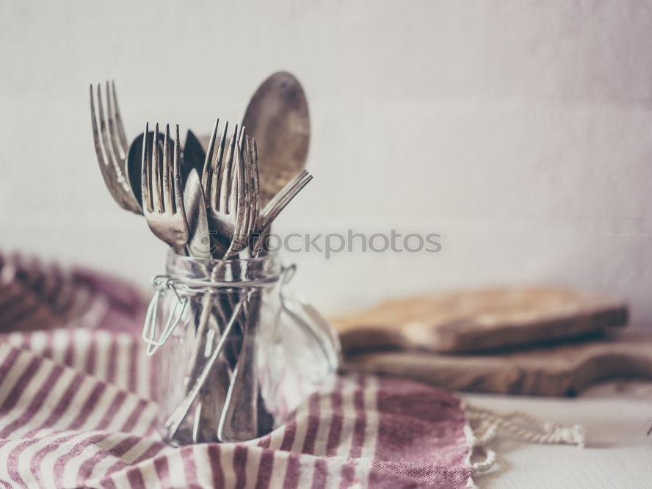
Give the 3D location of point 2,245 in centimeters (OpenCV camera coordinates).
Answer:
(-42, 0, 78)

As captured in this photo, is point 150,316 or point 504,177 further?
point 504,177

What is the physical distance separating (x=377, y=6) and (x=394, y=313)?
1.17 feet

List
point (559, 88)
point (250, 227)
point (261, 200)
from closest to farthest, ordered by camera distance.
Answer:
point (250, 227), point (261, 200), point (559, 88)

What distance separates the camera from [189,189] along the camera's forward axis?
42cm

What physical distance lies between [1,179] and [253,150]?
1.69ft

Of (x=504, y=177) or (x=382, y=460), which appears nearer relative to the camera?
(x=382, y=460)

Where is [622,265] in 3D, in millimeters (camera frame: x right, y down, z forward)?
(370, 26, 769)

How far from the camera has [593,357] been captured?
0.64 meters

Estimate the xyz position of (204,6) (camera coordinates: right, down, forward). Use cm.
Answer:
(-14, -28, 71)

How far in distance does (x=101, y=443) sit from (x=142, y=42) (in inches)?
18.9

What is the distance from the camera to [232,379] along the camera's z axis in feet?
1.49

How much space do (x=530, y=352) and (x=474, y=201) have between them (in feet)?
0.67

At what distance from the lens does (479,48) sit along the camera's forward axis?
0.71 metres

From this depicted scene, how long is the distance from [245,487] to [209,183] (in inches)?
7.9

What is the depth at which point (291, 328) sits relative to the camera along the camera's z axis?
0.59 m

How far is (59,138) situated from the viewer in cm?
75

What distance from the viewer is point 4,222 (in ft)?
2.55

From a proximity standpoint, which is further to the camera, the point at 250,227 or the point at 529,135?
the point at 529,135

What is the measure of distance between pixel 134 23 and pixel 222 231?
41 cm

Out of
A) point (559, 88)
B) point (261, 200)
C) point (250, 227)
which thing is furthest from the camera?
point (559, 88)

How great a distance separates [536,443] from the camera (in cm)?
50

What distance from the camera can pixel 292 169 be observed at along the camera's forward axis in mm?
502
